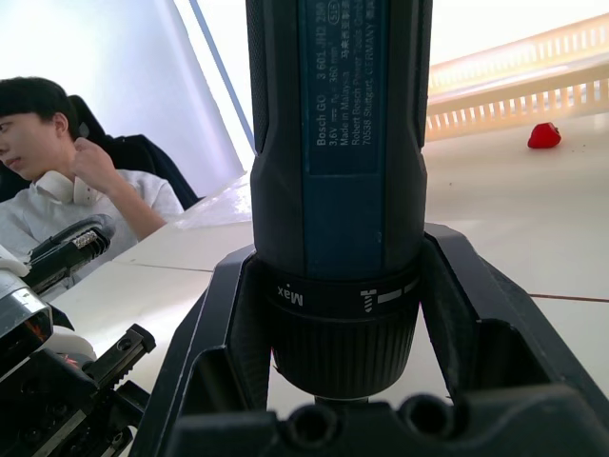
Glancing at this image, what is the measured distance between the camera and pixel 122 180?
2.908 feet

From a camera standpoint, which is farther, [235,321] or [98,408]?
[98,408]

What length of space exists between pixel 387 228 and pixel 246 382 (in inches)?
1.48

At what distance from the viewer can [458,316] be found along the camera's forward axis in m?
0.06

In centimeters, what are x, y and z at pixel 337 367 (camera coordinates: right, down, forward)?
(0.7, 3.0, 8.0)

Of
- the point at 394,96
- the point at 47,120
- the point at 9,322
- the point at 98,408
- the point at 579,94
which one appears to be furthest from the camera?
the point at 47,120

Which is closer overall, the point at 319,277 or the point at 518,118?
the point at 319,277

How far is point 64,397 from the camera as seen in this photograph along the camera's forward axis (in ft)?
0.42

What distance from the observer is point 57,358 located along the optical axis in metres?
0.14

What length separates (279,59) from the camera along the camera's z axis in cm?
6.3

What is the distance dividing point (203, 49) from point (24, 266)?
1121 mm

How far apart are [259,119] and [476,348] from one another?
0.06 metres

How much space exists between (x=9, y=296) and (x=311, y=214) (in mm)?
91

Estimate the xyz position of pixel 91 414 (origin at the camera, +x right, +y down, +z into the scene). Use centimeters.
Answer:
(-8.1, 7.1, 14.0)

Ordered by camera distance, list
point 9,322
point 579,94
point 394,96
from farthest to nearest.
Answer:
1. point 579,94
2. point 9,322
3. point 394,96

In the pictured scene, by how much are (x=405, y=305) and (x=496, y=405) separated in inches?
1.20

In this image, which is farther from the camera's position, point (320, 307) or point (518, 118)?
point (518, 118)

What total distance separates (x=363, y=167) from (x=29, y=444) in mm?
138

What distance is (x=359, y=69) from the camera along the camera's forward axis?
61mm

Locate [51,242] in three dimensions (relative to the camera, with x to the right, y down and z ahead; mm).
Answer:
(-91, 5, 133)

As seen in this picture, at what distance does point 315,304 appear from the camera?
0.244 ft

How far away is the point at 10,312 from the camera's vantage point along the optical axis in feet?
0.33

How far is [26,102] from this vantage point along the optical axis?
82.2 centimetres
